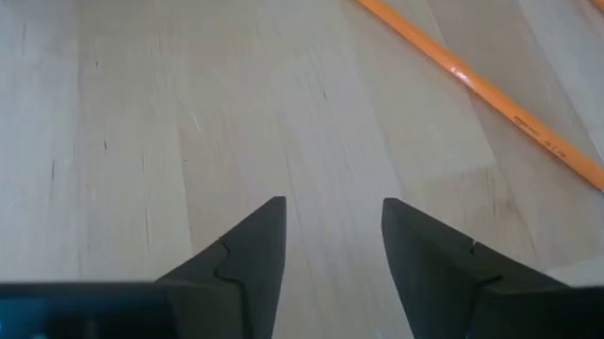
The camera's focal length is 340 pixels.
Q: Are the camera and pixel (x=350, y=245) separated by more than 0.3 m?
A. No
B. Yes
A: A.
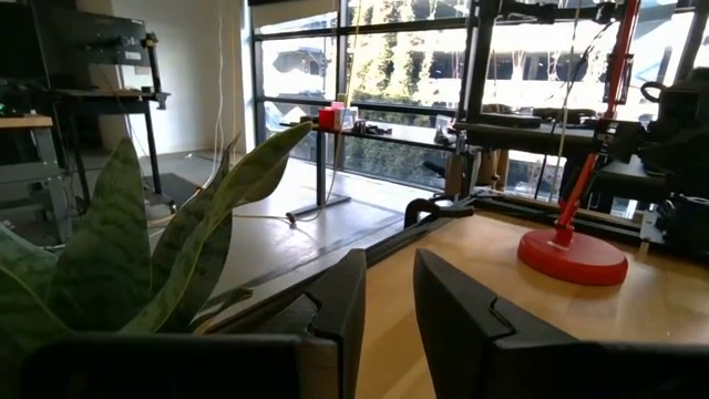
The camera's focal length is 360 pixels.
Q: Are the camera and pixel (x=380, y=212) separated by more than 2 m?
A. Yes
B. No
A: A.
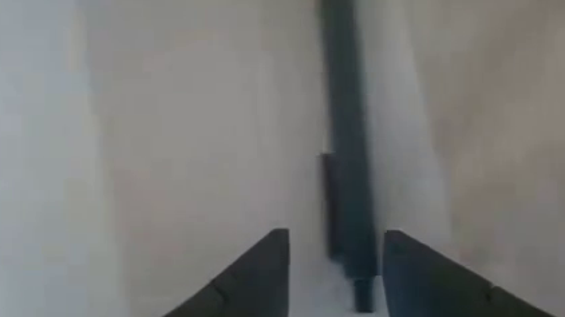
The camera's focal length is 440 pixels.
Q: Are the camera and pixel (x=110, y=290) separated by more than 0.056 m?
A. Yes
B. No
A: A.
